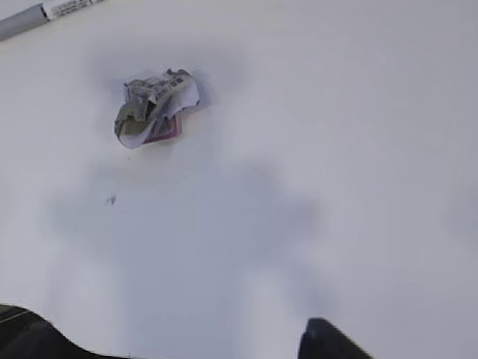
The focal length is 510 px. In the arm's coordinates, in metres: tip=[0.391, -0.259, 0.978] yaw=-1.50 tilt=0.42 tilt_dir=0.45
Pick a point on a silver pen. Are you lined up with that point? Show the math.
Silver pen: at (8, 30)
Going straight down, the gripper lands at: (220, 258)
Offset right in the image ≈ -0.138 m
Offset up in the image ≈ 0.147 m
Image right, in the arm's axes = (cos(yaw), sin(yaw)) = (cos(-1.50), sin(-1.50)) = (0.071, -0.997)
Image up, in the arm's axes = (-sin(yaw), cos(yaw)) = (0.997, 0.071)
Move = offset right × image right + offset up × image up = -0.138 × (0.071, -0.997) + 0.147 × (0.997, 0.071) = (0.137, 0.148) m
New position = tip + move = (0.391, -0.259) + (0.137, 0.148) = (0.528, -0.111) m
Length of the move = √(0.137² + 0.148²) = 0.202 m
Lined up (within 0.02 m)? 0.202 ≥ 0.02, so no
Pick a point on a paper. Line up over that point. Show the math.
Paper: at (149, 118)
Going straight down, the gripper lands at: (220, 258)
Offset right in the image ≈ -0.041 m
Offset up in the image ≈ 0.084 m
Image right, in the arm's axes = (cos(yaw), sin(yaw)) = (cos(-1.50), sin(-1.50)) = (0.071, -0.997)
Image up, in the arm's axes = (-sin(yaw), cos(yaw)) = (0.997, 0.071)
Move = offset right × image right + offset up × image up = -0.041 × (0.071, -0.997) + 0.084 × (0.997, 0.071) = (0.081, 0.047) m
New position = tip + move = (0.391, -0.259) + (0.081, 0.047) = (0.472, -0.212) m
Length of the move = √(0.081² + 0.047²) = 0.094 m
Lined up before the move (within 0.02 m)? 0.094 ≥ 0.02, so no
